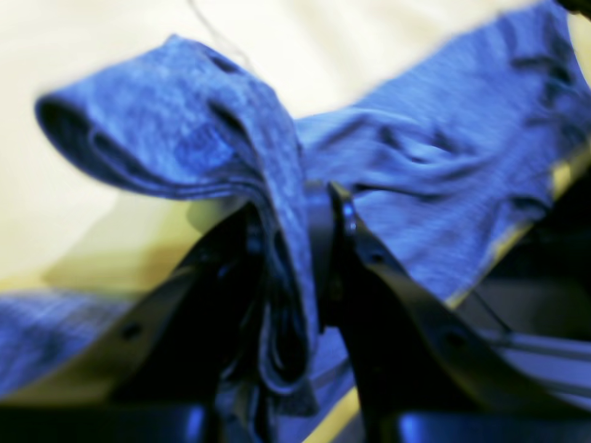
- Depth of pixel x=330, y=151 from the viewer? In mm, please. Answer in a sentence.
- By my estimate, pixel x=330, y=151 is 236 mm from the camera.
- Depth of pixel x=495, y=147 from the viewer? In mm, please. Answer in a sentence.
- By my estimate, pixel x=495, y=147 is 302 mm from the camera.
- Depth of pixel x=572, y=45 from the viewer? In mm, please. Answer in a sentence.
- By my estimate, pixel x=572, y=45 is 437 mm from the camera.
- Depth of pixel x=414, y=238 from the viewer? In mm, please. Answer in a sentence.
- By my estimate, pixel x=414, y=238 is 254 mm from the camera.
